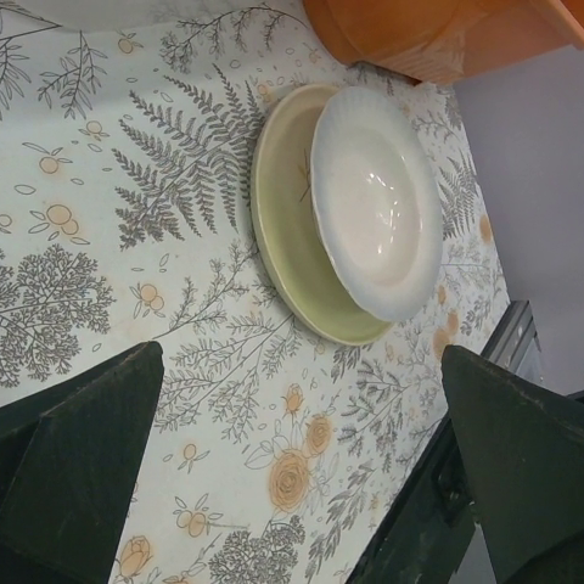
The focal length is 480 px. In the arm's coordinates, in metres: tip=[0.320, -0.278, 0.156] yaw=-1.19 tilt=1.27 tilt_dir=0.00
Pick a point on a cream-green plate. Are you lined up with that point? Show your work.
Cream-green plate: at (308, 285)
Where the gripper would land if lowered straight down: (94, 368)
Error right in the picture: about 0.145 m
Error up in the picture: about 0.068 m
Picture right, in the arm's axes = (cos(yaw), sin(yaw)) = (cos(-1.19), sin(-1.19)) = (0.372, -0.928)
Picture up, in the arm's axes = (-sin(yaw), cos(yaw)) = (0.928, 0.372)
Move = error right * picture right + error up * picture up = 0.145 * (0.372, -0.928) + 0.068 * (0.928, 0.372) = (0.117, -0.109) m
Goal = tip + move = (0.320, -0.278) + (0.117, -0.109) = (0.437, -0.387) m
Length of the move = sqrt(0.117^2 + (-0.109)^2) = 0.160 m
Lined up (within 0.02 m)? 0.160 >= 0.02, so no
